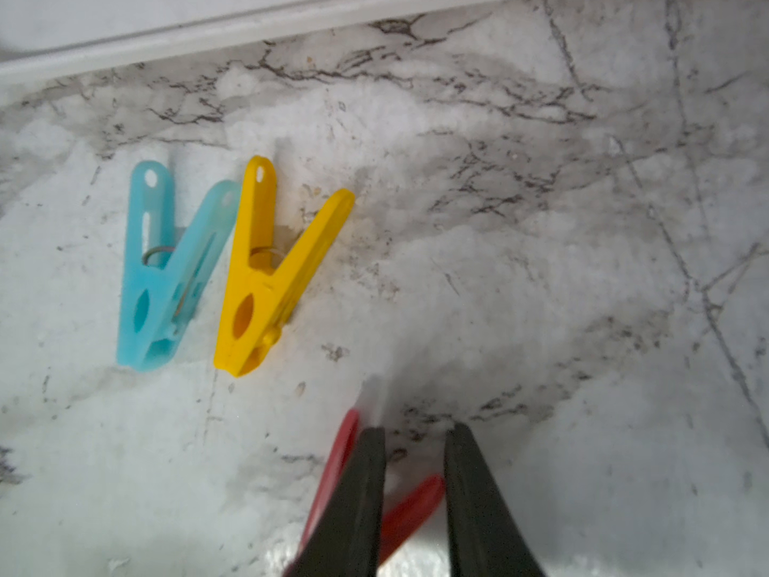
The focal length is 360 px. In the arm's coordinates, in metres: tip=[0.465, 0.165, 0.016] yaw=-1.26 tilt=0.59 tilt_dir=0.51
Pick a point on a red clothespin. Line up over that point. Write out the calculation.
Red clothespin: at (409, 506)
Spot straight below the gripper: (418, 447)
Gap right in the picture: about -0.002 m
Gap up in the picture: about -0.013 m
Picture right, in the arm's axes = (cos(yaw), sin(yaw)) = (cos(-1.26), sin(-1.26)) = (0.306, -0.952)
Picture up, in the arm's axes = (-sin(yaw), cos(yaw)) = (0.952, 0.306)
Move = gap right * picture right + gap up * picture up = -0.002 * (0.306, -0.952) + (-0.013) * (0.952, 0.306) = (-0.013, -0.002) m
Goal = tip + move = (0.465, 0.165) + (-0.013, -0.002) = (0.452, 0.163) m
Length of the move = sqrt((-0.013)^2 + (-0.002)^2) = 0.013 m
Lined up already (within 0.02 m)? 0.013 < 0.02, so yes
